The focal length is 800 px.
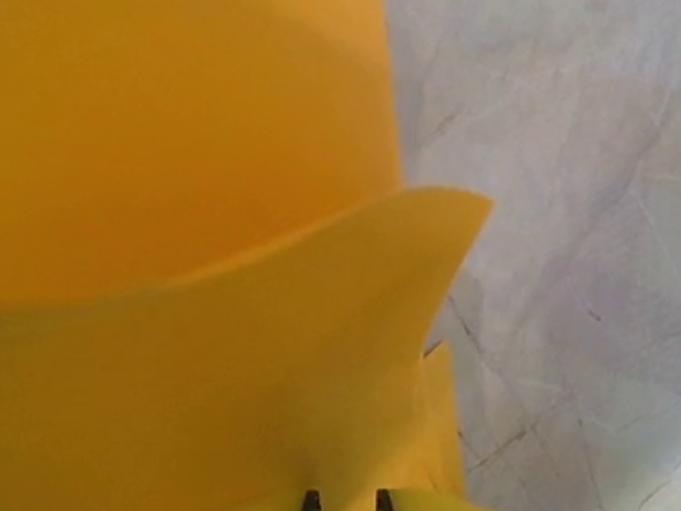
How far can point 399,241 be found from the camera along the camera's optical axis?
0.293 feet

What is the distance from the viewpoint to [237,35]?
6.8cm

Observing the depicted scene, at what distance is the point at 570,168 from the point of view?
0.373 feet

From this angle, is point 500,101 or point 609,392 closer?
point 500,101

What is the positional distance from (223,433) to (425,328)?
30mm

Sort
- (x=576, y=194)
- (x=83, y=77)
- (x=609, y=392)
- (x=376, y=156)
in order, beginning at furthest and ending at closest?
1. (x=609, y=392)
2. (x=576, y=194)
3. (x=376, y=156)
4. (x=83, y=77)

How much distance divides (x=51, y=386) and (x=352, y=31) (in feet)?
0.140

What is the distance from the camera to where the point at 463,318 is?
106mm

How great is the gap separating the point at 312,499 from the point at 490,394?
0.040 m

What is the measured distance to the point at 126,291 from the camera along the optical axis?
0.068m

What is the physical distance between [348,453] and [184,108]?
0.157ft

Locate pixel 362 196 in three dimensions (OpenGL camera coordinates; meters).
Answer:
(0.002, 0.006, -0.083)

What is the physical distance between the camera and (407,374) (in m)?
0.098

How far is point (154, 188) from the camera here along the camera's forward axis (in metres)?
0.066

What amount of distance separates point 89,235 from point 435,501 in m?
0.045

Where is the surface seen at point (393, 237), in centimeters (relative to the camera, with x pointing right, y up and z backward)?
(0.6, 0.2, -8.9)

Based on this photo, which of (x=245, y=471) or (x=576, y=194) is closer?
(x=245, y=471)

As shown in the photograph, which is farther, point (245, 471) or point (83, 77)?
point (245, 471)

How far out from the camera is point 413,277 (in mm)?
93

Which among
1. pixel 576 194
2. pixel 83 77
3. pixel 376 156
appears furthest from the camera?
pixel 576 194

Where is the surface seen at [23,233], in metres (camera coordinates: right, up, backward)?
(-0.024, 0.002, -0.060)

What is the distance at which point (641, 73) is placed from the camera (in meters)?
0.119
